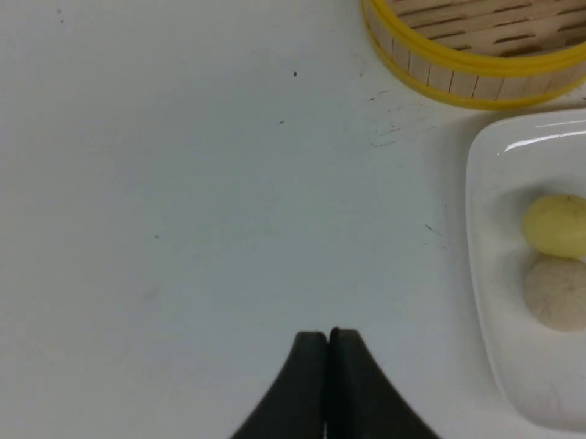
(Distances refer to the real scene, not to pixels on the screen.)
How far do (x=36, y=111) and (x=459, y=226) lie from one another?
1.283ft

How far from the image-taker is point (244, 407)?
412 mm

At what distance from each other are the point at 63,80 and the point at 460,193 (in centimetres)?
37.3

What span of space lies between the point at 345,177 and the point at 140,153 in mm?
182

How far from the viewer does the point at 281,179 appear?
1.503ft

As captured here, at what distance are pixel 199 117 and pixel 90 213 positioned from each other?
0.411 feet

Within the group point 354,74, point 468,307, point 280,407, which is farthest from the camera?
point 354,74

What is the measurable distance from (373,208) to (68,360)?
0.272 metres

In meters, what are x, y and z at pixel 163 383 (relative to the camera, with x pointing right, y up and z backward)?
(-0.099, -0.126, -0.426)

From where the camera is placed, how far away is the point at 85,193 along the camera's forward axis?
19.06 inches

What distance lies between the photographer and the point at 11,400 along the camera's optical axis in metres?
0.441

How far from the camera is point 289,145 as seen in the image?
0.465m

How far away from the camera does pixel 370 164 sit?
0.449 meters

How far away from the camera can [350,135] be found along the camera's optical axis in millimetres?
459

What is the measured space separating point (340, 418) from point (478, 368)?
335 mm

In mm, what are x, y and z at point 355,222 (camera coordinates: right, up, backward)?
(50, -3, -437)

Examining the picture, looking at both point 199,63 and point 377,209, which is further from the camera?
point 199,63

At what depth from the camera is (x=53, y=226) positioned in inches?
18.89

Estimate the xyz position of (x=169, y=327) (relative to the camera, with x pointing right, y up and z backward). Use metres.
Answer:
(-0.098, -0.086, -0.438)

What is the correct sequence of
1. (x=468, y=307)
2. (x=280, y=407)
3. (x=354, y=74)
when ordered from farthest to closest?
1. (x=354, y=74)
2. (x=468, y=307)
3. (x=280, y=407)

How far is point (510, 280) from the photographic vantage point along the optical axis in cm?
40.1

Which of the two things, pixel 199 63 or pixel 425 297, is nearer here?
pixel 425 297
